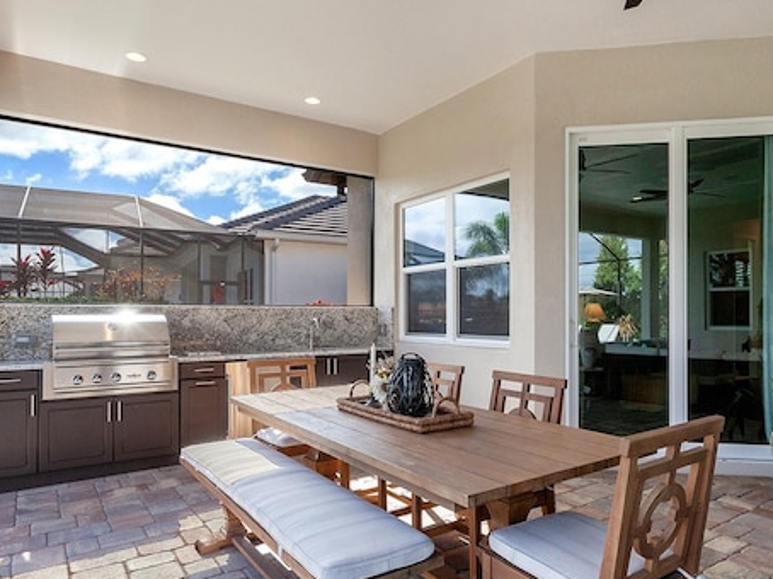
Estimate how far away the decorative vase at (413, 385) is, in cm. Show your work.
Opposite edges: (410, 353), (410, 417)
Real span ≈ 28.1 cm
Apparent span = 417 - 353 = 64 px
Focal length ≈ 560 px
Distance = focal length × real span / apparent span = 560 × 28.1 / 64 = 245.9 cm
